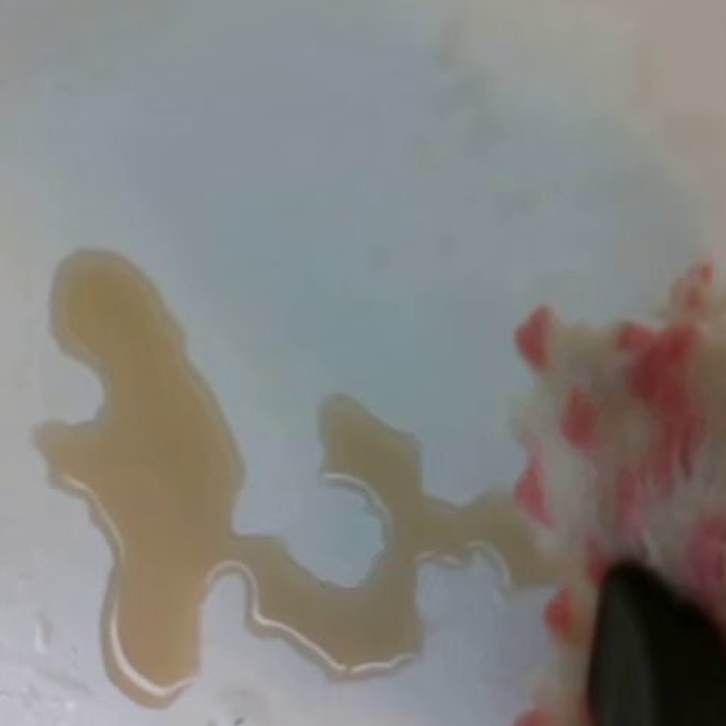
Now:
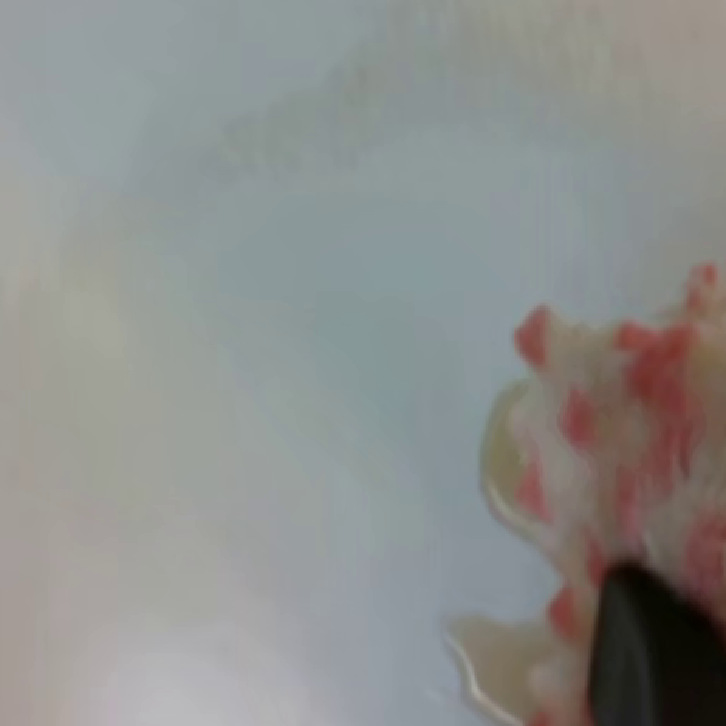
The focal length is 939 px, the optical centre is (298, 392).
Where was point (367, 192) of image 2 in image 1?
out of view
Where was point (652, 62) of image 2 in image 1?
[124, 31]
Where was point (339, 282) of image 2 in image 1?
out of view
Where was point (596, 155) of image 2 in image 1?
[97, 99]
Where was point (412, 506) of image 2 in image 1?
[7, 366]
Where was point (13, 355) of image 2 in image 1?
out of view
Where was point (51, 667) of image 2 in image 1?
out of view
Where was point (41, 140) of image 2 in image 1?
out of view
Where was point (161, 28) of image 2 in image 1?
out of view
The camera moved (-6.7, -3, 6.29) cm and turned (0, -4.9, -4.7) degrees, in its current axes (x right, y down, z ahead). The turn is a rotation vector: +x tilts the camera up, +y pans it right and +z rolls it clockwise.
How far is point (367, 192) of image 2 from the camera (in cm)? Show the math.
Same point in image 1: out of view, so can't triangulate
Depth ~ 16.3 cm
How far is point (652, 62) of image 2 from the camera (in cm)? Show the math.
Same point in image 1: (124, 31)
Lens distortion: small
With the camera's turn undone = (124, 31) rotated by (0, 4.9, 4.7) degrees = (236, 25)
Parallax in x = 236 - 652 = -416 px
Pixels from centre = 236 - 298 = -62 px
Depth = (focal length * move right - pixels from centre * move ahead) / parallax = (939 * (-6.7) - (-62) * 6.29) / (-416) = (-6291.3 - (-389.98)) / (-416) = -5901.32 / (-416) = 14.2 cm
